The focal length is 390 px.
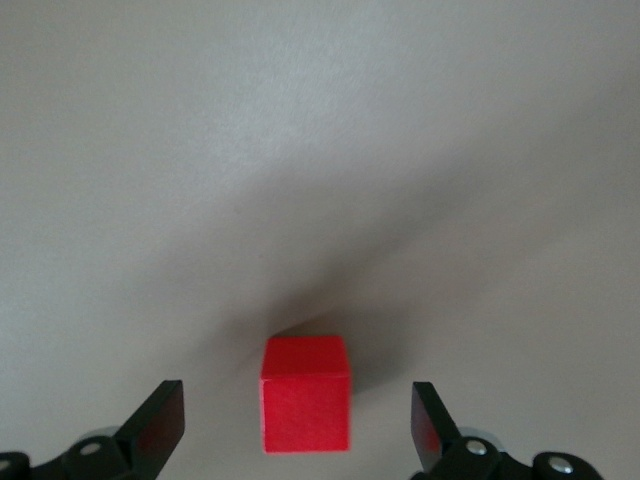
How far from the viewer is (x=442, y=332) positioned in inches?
9.93

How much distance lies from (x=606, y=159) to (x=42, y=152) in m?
0.332

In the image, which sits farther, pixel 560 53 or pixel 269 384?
pixel 560 53

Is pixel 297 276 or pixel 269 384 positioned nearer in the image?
pixel 269 384

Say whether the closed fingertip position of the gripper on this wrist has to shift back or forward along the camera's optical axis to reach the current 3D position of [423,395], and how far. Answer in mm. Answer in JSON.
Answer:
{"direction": "back", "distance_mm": 29}

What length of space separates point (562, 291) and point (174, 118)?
263 mm

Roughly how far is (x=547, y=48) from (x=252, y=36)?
0.168m

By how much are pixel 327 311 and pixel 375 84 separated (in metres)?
0.138

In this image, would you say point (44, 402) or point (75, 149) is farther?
point (44, 402)

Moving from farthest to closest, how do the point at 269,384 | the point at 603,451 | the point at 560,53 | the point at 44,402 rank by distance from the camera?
the point at 603,451 → the point at 44,402 → the point at 560,53 → the point at 269,384

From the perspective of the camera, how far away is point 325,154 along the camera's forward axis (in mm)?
225

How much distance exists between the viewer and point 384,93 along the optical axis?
220mm

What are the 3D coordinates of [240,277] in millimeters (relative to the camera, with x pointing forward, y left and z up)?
(237, 50, -20)

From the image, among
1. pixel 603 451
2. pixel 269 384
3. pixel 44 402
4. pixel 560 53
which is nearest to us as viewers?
pixel 269 384

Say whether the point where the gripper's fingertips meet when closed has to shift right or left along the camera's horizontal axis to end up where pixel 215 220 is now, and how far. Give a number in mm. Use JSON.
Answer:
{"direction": "left", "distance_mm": 53}

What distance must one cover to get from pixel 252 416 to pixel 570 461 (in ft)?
0.666

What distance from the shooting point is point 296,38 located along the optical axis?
0.695ft

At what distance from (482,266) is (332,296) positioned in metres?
0.097

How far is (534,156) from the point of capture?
0.763ft

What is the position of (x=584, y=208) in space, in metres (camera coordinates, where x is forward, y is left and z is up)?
(0.241, -0.164, 0.022)

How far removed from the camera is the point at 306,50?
0.213 metres

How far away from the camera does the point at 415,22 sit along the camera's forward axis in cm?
21.4

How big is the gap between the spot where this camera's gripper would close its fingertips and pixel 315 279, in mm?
86

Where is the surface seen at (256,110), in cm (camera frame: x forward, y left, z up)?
(21.8, 3.8, 7.5)

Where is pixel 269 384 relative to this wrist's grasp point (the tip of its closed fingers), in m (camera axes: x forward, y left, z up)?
(0.036, 0.017, -0.010)

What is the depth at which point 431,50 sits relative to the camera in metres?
0.217

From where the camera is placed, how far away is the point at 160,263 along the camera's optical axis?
9.13 inches
